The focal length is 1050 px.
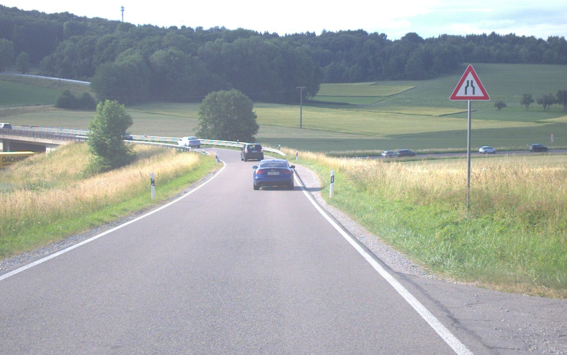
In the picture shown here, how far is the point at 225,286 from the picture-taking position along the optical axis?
41.3ft

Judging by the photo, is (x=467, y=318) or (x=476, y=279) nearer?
(x=467, y=318)

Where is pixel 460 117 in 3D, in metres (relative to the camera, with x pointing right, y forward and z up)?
(3.65, 21.77, 1.23)

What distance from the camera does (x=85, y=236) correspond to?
2149cm

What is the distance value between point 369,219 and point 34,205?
806cm

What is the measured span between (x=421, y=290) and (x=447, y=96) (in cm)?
1007

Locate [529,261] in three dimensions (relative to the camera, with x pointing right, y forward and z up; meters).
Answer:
(3.22, 13.74, -1.09)

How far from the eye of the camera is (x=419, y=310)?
10.6 meters

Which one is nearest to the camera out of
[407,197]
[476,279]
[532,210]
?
[476,279]

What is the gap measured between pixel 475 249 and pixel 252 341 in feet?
29.9

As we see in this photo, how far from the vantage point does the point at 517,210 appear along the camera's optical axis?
18.5m

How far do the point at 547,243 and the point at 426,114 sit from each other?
6726 mm

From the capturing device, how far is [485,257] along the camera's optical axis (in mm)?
15470

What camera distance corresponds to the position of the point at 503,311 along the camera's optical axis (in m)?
10.7

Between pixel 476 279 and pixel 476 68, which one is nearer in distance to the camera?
pixel 476 279

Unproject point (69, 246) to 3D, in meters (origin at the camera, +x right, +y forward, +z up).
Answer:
(-3.92, 19.31, -1.26)

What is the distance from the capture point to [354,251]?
17.4 metres

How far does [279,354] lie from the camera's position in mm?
8296

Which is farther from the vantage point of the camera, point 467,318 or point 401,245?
point 401,245

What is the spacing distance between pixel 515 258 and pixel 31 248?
8350 mm

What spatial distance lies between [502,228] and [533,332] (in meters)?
9.17

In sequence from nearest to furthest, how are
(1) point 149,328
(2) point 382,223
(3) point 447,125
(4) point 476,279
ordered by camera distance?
(1) point 149,328
(4) point 476,279
(3) point 447,125
(2) point 382,223

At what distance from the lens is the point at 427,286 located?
1271 cm
